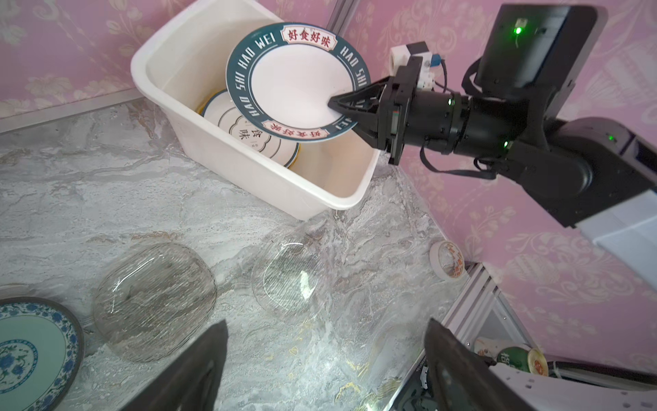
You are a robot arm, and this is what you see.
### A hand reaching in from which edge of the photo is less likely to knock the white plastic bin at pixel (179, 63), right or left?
Right

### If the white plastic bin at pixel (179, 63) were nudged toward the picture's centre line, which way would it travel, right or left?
Right

